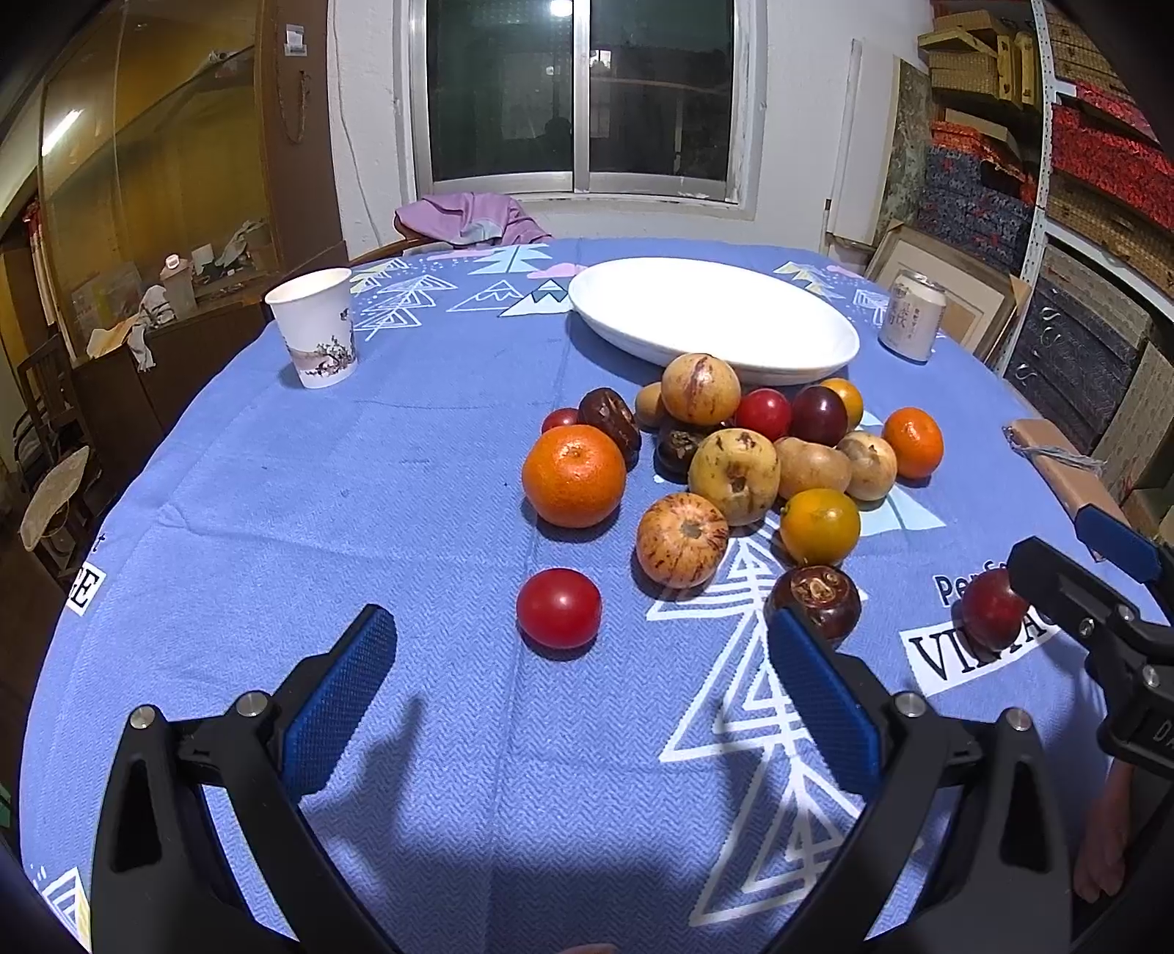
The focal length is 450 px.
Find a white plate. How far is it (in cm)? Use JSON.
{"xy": [658, 310], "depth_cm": 40.1}
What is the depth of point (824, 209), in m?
1.221
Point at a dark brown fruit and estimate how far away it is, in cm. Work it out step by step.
Pixel: (601, 409)
Endpoints: (586, 394), (639, 448)
Span in the image = sqrt((639 - 586)^2 + (448 - 394)^2) = 76 px
Real span ≈ 3.9 cm
Depth = focal length * real span / span in the image = 450 * 3.9 / 76 = 23.1 cm
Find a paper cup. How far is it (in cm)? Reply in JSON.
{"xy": [312, 306], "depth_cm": 27.0}
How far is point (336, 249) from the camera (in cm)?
115.4
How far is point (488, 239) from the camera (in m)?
1.022
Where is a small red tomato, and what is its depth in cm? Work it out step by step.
Pixel: (560, 604)
Endpoints: (516, 605), (600, 611)
Span in the image = sqrt((600 - 516)^2 + (611 - 605)^2) = 84 px
Real span ≈ 3.0 cm
Depth = focal length * real span / span in the image = 450 * 3.0 / 84 = 16.1 cm
